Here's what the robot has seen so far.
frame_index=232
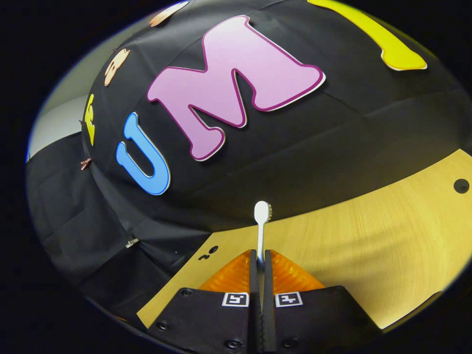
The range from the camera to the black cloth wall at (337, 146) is 26.4 centimeters.
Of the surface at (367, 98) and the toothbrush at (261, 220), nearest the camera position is the toothbrush at (261, 220).
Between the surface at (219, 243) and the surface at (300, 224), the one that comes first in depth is the surface at (300, 224).
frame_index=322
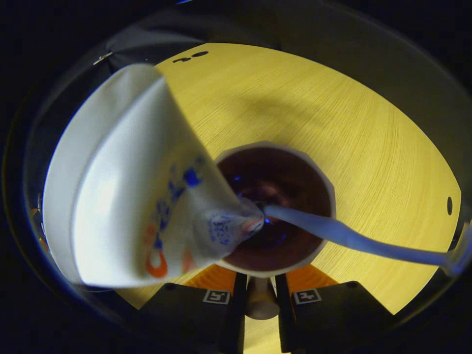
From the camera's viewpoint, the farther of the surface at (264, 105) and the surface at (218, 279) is the surface at (264, 105).
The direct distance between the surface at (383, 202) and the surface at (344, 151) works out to 9.6 centimeters.
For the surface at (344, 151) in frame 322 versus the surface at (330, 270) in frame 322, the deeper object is the surface at (344, 151) in frame 322.
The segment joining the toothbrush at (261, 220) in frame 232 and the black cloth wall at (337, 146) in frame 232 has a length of 24.0 centimeters.
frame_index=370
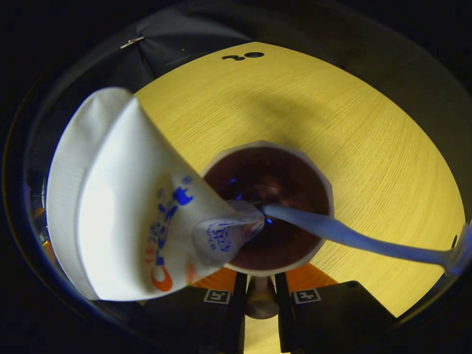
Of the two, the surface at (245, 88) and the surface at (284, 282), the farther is the surface at (245, 88).
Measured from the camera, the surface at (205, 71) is 31.0 centimeters away.
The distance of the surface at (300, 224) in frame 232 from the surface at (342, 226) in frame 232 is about 13.8 centimeters.
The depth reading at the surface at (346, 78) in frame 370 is 23.1 centimeters.
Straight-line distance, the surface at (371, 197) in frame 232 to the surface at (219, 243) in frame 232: 60.0 centimeters.
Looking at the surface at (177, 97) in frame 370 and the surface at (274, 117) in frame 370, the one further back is the surface at (177, 97) in frame 370.
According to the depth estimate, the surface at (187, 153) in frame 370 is 22.8 centimeters from the camera.
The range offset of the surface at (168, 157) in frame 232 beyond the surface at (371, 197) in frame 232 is 16.9 centimeters.
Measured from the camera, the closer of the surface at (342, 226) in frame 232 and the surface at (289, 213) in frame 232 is the surface at (342, 226) in frame 232.
